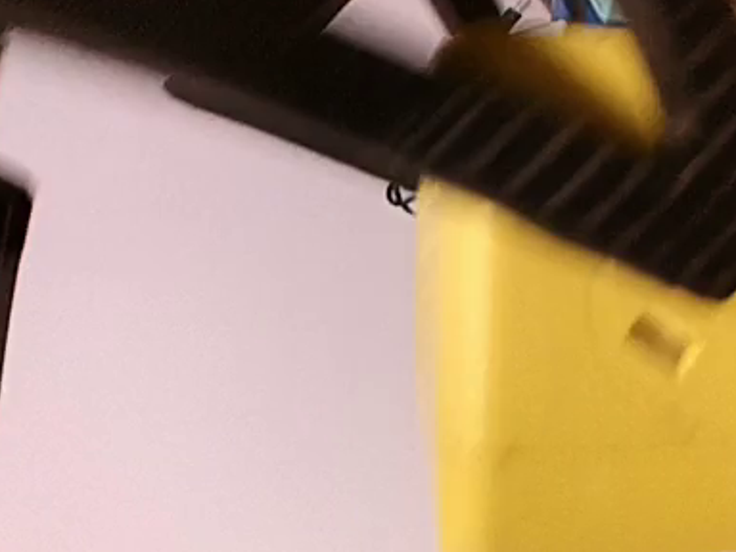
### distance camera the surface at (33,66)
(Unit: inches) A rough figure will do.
roughly 28 inches

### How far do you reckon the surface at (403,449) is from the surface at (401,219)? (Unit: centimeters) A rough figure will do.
roughly 22 centimeters

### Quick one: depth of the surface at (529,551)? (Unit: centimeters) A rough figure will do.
roughly 7 centimeters

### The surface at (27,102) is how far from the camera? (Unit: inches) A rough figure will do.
roughly 28 inches

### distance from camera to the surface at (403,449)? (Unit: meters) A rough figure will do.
roughly 0.61 meters

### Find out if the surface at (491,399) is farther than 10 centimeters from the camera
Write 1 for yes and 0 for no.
0

